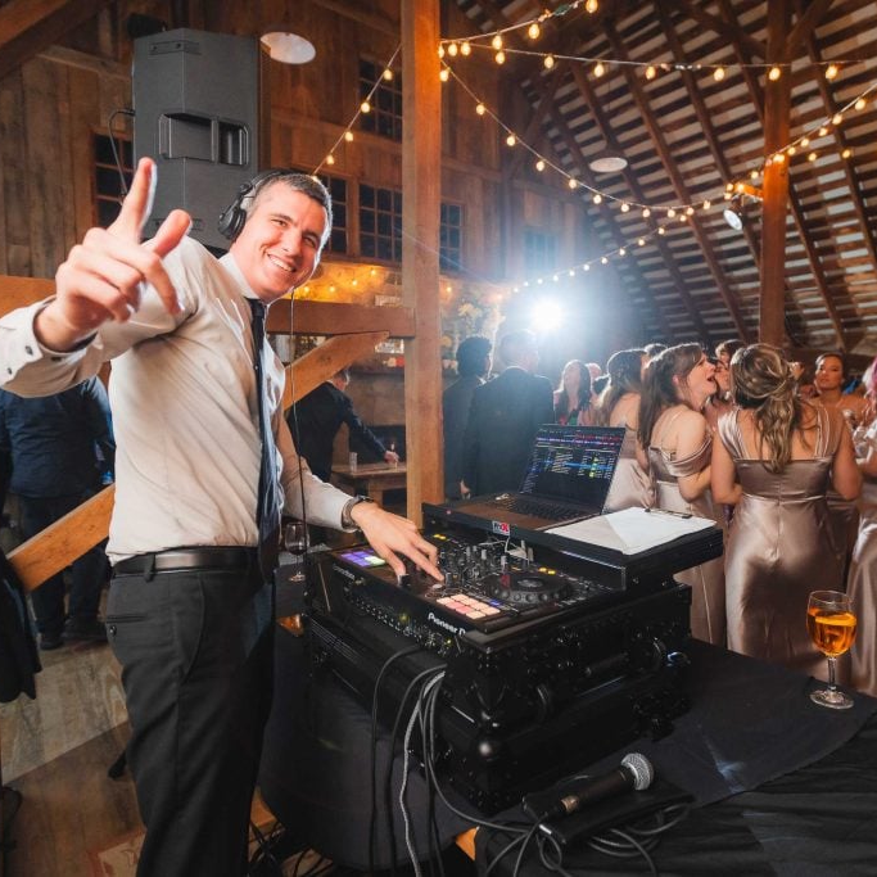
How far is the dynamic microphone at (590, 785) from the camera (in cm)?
90.6
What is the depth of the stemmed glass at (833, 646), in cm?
126.3
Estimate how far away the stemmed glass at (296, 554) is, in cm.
234.4
